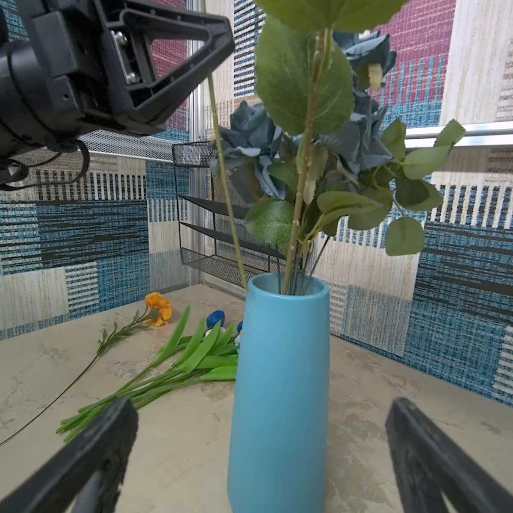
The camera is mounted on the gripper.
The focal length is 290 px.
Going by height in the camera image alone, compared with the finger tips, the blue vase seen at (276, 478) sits lower.
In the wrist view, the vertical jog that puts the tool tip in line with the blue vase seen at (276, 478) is 18 centimeters down.
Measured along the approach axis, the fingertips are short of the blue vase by 8 centimeters.
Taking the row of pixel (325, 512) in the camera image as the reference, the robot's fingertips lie above it.
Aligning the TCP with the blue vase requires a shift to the right.
